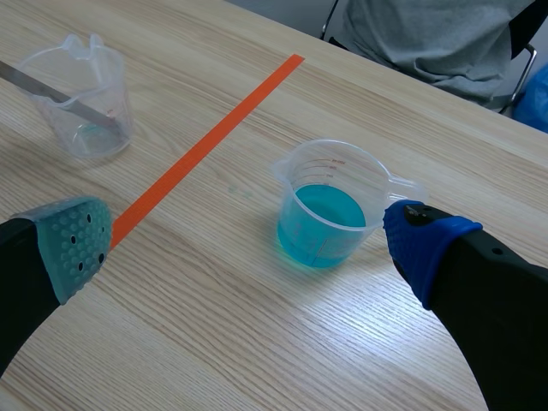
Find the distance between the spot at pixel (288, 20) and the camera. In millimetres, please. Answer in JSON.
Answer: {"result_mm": 981}
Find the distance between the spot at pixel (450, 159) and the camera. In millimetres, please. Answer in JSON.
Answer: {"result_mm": 414}
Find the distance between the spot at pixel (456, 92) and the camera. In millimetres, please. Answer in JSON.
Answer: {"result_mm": 725}
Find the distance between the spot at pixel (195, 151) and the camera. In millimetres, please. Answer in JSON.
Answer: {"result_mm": 378}
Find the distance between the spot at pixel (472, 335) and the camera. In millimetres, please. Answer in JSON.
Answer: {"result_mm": 77}
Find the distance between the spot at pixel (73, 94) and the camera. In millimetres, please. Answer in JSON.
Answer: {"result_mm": 357}
